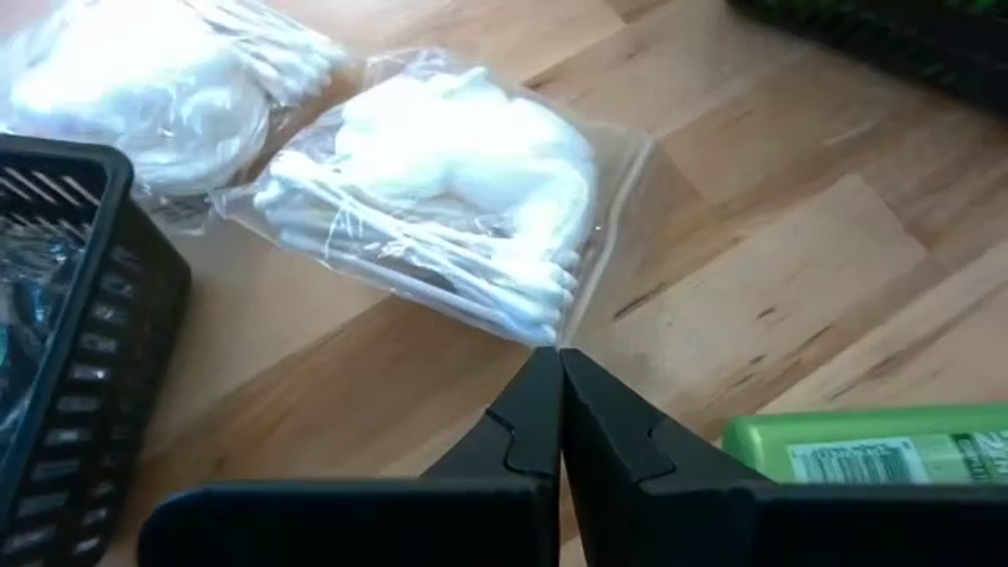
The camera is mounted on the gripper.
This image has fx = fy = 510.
Sweeping the gripper from the image's right edge toward its left edge, which object does it meet first, the green bottle at pixel <915, 446> or the white packet at pixel <449, 189>?
the green bottle
If the green bottle at pixel <915, 446> gets towed away from the middle of the image, which side goes first, right or left?
right
